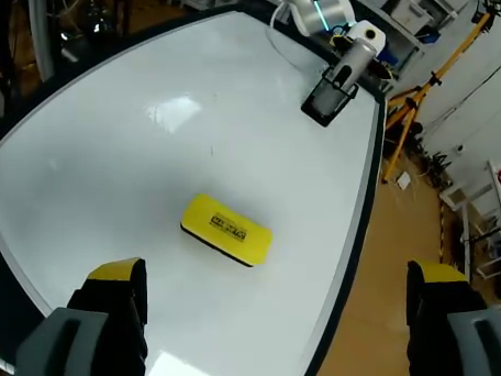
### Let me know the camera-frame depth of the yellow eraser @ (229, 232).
26.1cm

